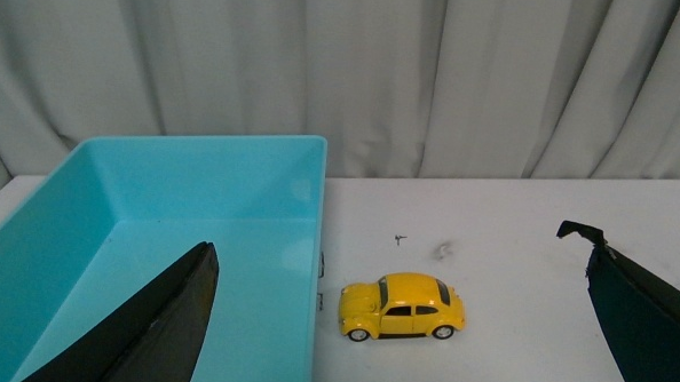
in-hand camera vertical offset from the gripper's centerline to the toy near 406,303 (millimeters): down: 219
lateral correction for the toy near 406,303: right
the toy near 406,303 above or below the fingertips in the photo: below
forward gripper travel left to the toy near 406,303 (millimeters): 176
